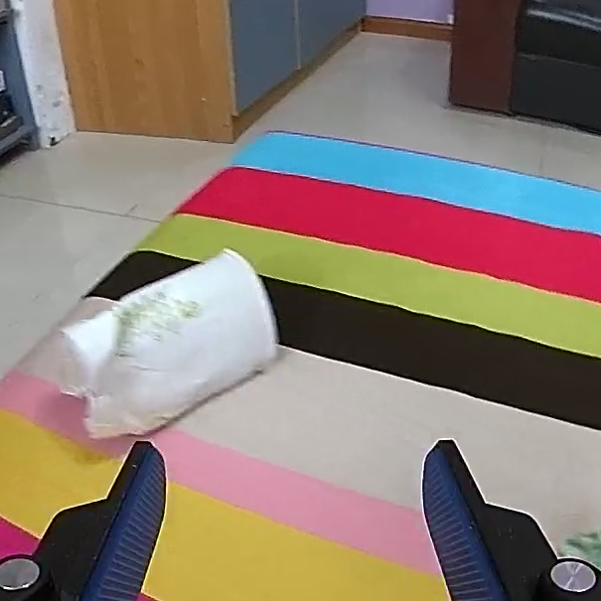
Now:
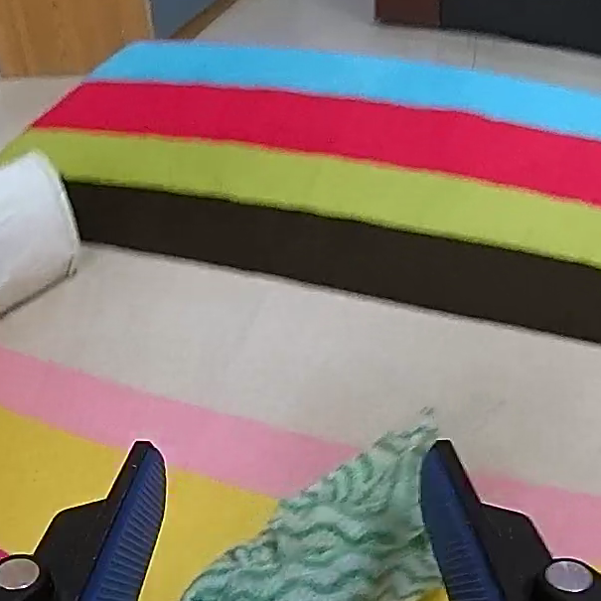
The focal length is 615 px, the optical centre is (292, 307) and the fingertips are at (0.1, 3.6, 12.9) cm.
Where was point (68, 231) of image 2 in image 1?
[268, 334]
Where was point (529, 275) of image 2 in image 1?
out of view
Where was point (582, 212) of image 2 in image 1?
out of view
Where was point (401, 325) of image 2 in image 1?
[562, 436]
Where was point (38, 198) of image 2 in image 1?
[244, 300]
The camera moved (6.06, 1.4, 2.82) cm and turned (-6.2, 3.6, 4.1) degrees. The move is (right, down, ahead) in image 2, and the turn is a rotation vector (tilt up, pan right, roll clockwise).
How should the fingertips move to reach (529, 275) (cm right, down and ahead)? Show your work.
Same point in image 1: out of view, so can't triangulate
Depth ≈ 22.8 cm
Right of the camera ≈ 9.3 cm
Down from the camera ≈ -1.2 cm
From the fingertips = (right, down, depth) - fingertips = (9.3, -1.2, 22.8) - (0.1, 3.6, 12.9) = (9.2, -4.8, 9.9) cm
Would closing now pinch that exact spot? no
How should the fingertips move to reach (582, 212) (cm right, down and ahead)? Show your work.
Same point in image 1: out of view, so can't triangulate
Depth ≈ 25.4 cm
Right of the camera ≈ 13.1 cm
Down from the camera ≈ -4.3 cm
From the fingertips = (right, down, depth) - fingertips = (13.1, -4.3, 25.4) - (0.1, 3.6, 12.9) = (13.0, -7.9, 12.5) cm
Would closing now pinch that exact spot? no
